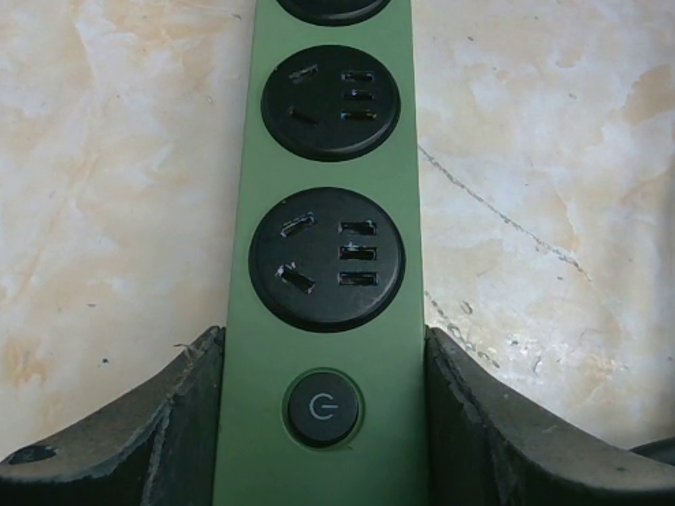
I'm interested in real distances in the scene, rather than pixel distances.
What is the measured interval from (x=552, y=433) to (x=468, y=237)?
3.84 inches

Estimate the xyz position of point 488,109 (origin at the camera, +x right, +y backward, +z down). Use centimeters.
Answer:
(5.0, -19.6, -4.7)

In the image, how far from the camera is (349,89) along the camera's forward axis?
15.5cm

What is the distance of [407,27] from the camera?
0.17m

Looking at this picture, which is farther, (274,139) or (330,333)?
(274,139)

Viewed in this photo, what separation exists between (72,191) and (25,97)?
0.04 m

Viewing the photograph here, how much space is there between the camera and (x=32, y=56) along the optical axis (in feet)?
0.64

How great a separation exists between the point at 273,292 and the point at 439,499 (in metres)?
0.06

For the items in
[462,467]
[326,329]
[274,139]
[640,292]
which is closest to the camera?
[462,467]

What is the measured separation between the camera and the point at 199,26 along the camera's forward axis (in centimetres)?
20.4

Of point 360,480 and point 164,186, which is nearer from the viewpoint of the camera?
point 360,480

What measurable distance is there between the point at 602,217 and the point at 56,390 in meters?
0.17

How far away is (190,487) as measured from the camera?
0.339 feet

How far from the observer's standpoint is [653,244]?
179mm

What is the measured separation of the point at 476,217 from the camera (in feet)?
0.59

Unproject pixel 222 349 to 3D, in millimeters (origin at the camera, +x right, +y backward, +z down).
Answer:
(-26, -132, 22)

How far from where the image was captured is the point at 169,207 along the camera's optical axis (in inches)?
6.92

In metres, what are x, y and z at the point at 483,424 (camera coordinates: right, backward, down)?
(0.023, -0.092, 0.027)

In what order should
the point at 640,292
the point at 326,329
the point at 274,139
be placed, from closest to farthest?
the point at 326,329
the point at 274,139
the point at 640,292

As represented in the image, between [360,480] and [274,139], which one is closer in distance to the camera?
[360,480]

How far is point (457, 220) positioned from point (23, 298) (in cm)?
12.7

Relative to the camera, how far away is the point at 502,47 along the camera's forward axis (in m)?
0.21
